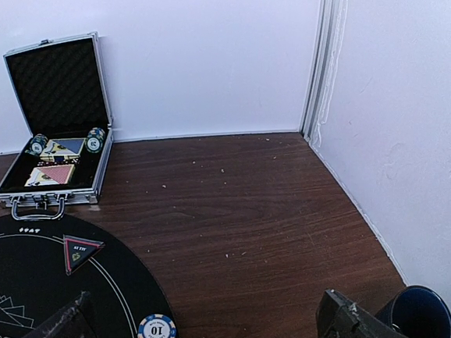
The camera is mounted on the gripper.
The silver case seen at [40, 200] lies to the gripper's left.
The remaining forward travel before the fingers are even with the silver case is 0.266 metres.
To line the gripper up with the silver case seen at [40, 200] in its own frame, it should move 0.276 metres left and 0.110 metres down.
